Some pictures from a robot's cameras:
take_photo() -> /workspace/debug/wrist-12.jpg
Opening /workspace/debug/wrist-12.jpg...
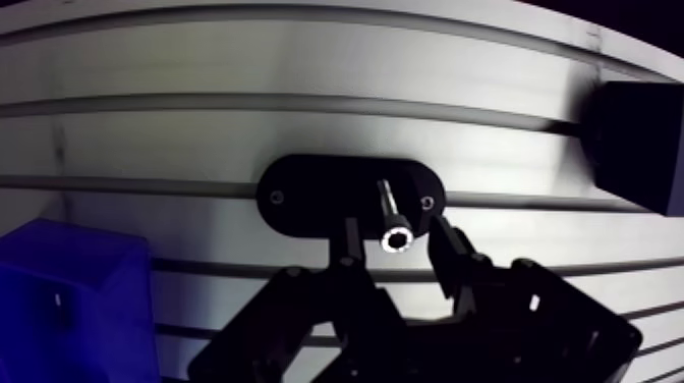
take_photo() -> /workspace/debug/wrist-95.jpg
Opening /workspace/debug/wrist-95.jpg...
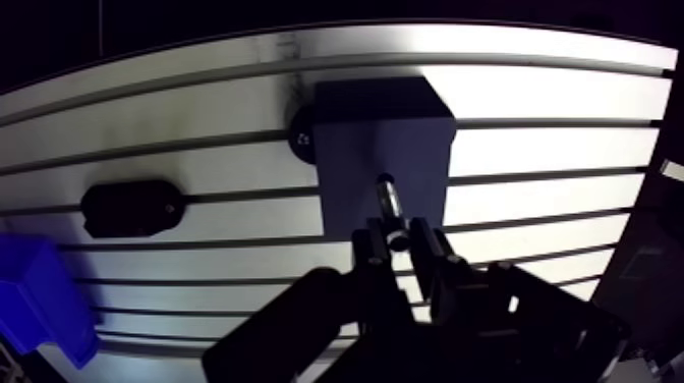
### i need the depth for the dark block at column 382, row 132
I'd say 20.0 cm.

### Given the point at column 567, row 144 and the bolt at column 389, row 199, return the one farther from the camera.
It's the point at column 567, row 144.

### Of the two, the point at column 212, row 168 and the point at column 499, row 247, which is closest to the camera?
The point at column 212, row 168 is nearer.

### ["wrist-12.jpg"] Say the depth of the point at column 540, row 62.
It's about 20.3 cm away.

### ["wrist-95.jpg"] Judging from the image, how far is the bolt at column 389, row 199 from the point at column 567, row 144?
Roughly 19.6 cm.

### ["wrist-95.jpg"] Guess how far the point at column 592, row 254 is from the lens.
Looks like 35.5 cm.

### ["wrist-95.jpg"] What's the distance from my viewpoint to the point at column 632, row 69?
It's roughly 24.4 cm from the lens.

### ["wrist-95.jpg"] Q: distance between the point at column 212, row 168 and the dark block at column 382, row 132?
Estimated: 15.1 cm.

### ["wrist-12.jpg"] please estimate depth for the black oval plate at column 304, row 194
The camera is 21.0 cm from the black oval plate at column 304, row 194.

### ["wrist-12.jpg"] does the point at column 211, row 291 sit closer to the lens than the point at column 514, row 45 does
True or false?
False.

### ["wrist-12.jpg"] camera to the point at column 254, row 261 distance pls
About 22.9 cm from the camera.

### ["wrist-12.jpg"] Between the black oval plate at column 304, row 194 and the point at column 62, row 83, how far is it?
Best guess: 16.8 cm.

